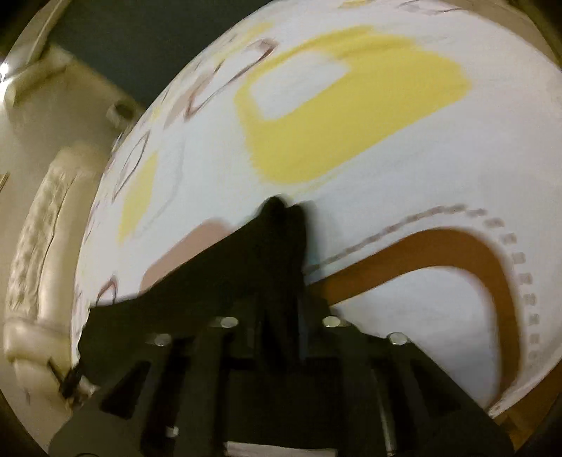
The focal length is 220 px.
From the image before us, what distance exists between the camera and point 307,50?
200 millimetres

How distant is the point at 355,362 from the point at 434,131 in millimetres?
122

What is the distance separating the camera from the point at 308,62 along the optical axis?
0.609ft

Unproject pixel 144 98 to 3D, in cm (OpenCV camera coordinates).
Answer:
(-185.8, -173.0, 211.4)

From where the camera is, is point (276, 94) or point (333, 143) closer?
point (333, 143)

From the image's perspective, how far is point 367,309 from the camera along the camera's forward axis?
0.285 ft

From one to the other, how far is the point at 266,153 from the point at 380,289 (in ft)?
0.413

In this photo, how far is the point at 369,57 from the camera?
0.140 meters

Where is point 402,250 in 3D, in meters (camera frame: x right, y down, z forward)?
(0.055, 0.011, 0.087)

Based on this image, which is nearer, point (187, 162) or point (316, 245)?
point (316, 245)

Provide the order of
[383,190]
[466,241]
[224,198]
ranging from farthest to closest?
[224,198] → [383,190] → [466,241]

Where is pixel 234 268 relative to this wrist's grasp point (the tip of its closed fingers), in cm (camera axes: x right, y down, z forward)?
(-3.0, -1.0, 0.3)

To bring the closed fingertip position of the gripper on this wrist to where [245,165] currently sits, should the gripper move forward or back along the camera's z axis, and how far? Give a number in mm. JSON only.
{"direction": "forward", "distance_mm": 42}

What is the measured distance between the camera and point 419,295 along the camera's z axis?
0.076m

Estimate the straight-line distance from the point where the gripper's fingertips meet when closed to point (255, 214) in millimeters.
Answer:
50

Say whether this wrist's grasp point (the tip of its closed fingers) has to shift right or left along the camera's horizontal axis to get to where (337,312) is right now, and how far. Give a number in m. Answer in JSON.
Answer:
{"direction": "right", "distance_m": 0.025}

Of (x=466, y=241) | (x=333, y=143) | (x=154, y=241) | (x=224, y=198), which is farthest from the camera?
(x=154, y=241)

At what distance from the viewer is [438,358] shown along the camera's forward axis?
0.060 metres

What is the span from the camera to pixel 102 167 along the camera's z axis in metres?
1.376

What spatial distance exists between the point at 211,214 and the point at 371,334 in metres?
0.145

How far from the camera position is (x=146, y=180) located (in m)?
0.344

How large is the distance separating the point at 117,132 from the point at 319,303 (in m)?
2.945

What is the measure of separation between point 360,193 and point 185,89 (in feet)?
2.184

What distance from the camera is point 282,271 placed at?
11.3 cm

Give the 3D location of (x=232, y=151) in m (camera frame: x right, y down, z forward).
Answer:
(-0.046, -0.071, 0.191)

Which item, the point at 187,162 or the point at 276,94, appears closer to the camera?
the point at 276,94

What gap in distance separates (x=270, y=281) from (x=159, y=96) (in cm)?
137.5
